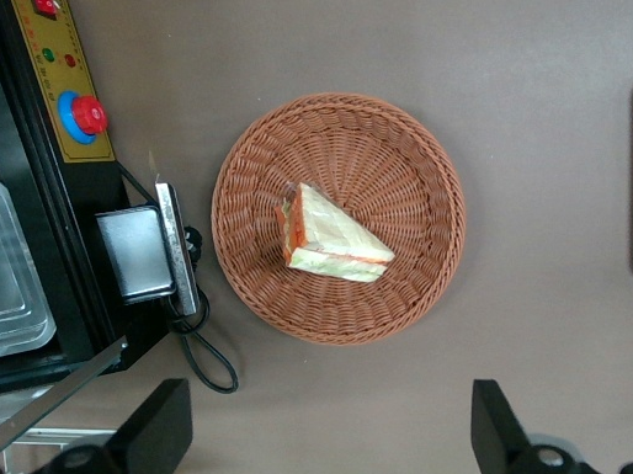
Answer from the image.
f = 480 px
Out of the sandwich and the basket at pixel x=393, y=140, the wider one in real life is the basket.
The basket at pixel x=393, y=140 is offset from the sandwich at pixel x=330, y=237, in the camera's directions, by 6.9 centimetres right, 11.2 centimetres up and 5.6 centimetres forward.
